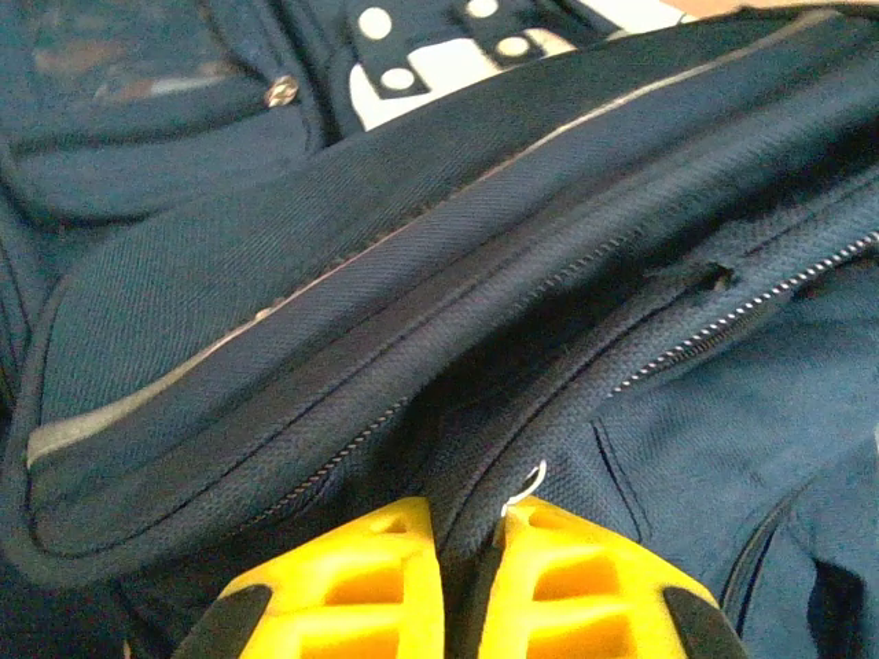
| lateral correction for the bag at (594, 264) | Right. |
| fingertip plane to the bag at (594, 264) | 15 mm. |
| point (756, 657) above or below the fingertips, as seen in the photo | Below. |
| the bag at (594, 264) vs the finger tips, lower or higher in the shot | Higher. |
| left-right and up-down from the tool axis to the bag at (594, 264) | Right by 24 mm, then up by 43 mm. |
